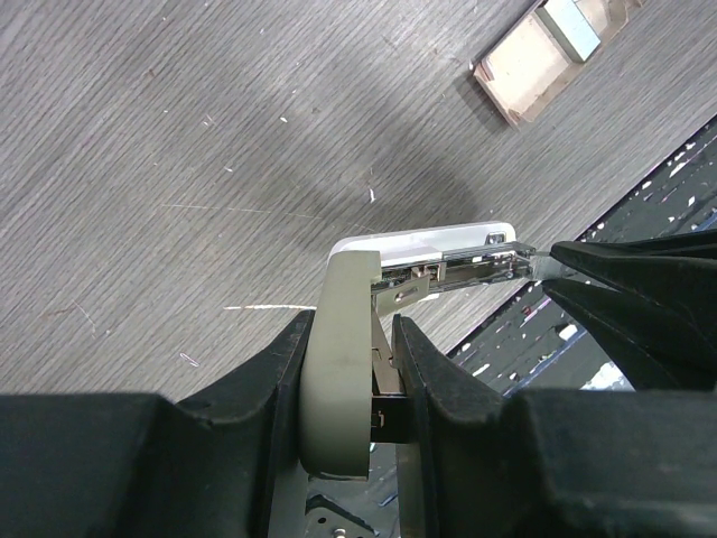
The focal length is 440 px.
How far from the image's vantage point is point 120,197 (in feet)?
0.654

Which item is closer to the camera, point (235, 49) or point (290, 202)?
point (235, 49)

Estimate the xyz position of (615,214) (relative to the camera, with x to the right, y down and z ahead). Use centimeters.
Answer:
(16.0, -3.5, 27.2)

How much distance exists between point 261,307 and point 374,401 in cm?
15.3

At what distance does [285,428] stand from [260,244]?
160 millimetres

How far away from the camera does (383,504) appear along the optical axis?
1.066 ft

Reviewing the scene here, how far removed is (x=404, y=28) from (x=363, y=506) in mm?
309

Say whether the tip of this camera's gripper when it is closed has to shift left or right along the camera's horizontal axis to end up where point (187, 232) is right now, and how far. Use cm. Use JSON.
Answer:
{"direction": "left", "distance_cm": 8.1}

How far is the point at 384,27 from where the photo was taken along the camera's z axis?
197mm

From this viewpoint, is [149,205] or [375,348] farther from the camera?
[149,205]

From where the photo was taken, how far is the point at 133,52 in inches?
7.01

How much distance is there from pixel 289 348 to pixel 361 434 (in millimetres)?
28

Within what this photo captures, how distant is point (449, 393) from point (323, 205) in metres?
0.158

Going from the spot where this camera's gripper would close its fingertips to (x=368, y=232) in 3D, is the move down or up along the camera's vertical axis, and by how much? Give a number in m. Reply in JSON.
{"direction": "up", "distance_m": 0.037}

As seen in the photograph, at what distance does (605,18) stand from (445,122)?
9.6cm

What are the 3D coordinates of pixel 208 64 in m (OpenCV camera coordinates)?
(-0.064, -0.088, 0.186)

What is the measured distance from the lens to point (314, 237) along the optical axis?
0.230m

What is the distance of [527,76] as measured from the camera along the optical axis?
22.2 cm

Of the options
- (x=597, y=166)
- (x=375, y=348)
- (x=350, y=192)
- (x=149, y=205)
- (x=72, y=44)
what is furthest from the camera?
(x=597, y=166)

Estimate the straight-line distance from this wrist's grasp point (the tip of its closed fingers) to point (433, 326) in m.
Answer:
0.134

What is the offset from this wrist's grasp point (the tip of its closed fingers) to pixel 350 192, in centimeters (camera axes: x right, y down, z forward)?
(-0.2, -5.7, 7.5)

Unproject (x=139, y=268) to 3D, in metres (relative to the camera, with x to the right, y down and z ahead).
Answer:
(-0.107, -0.001, 0.214)

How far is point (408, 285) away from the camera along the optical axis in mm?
173

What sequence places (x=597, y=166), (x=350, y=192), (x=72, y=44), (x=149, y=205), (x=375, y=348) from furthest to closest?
1. (x=597, y=166)
2. (x=350, y=192)
3. (x=149, y=205)
4. (x=72, y=44)
5. (x=375, y=348)

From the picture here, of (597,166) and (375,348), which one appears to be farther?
(597,166)

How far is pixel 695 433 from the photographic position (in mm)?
33

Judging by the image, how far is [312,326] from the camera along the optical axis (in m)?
0.121
